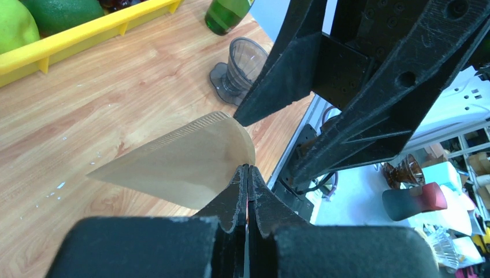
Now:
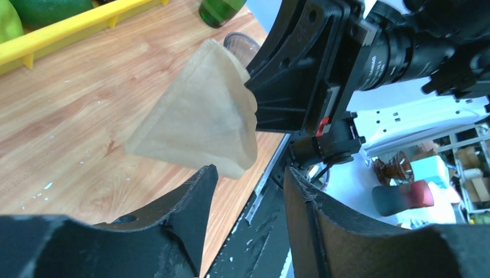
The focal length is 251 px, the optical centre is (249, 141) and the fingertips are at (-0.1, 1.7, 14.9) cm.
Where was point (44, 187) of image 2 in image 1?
[57, 187]
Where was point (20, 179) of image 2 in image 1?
[34, 179]
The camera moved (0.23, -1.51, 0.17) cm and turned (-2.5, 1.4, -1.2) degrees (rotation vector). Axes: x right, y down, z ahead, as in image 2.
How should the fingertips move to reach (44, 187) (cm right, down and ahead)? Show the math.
Match in image 1: (57, 187)
Lens distortion: small
Without the rotation = (57, 187) rotated by (2.5, -1.4, 1.2) degrees = (48, 172)
Disparity in y = 172 - 187 = -15 px
Pixels from centre = 172 - 141 = 31 px
Depth = (focal length × move down - pixels from centre × move ahead) / disparity = (251 × (-1.51) - 31 × 0.17) / (-15) = (-379.01 - 5.27) / (-15) = -384.28 / (-15) = 25.6 cm
Right of the camera ≈ -21.3 cm
Down from the camera ≈ 4.8 cm
Offset = (right, down, depth) - fingertips = (-21.3, 4.8, 25.6) - (-0.1, 1.7, 14.9) = (-21.2, 3.1, 10.7) cm
Would closing now pinch that exact spot? no
